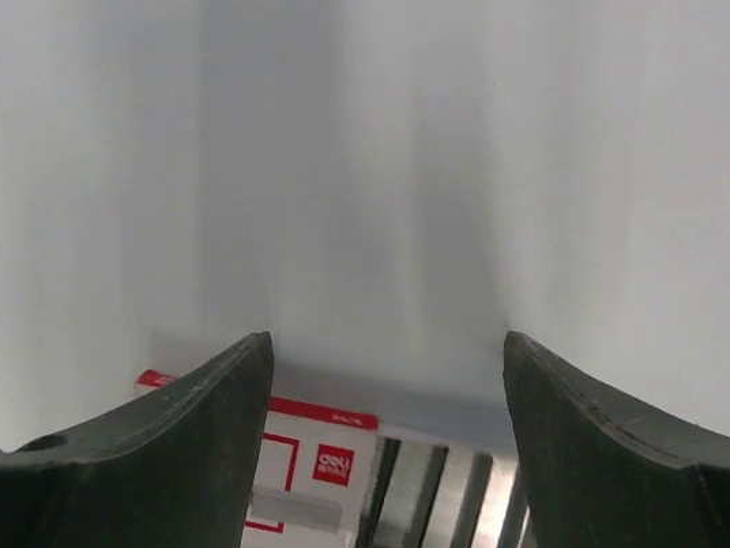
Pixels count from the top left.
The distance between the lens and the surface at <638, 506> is 0.066 meters.
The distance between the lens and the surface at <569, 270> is 0.154 meters.
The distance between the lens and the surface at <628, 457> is 0.069 meters.
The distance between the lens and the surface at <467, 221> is 0.156 meters.
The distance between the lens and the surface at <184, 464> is 0.087 meters.
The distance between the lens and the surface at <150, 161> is 0.160 meters.
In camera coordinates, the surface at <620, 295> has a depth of 0.154 meters.
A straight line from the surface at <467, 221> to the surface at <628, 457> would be 0.096 meters long.
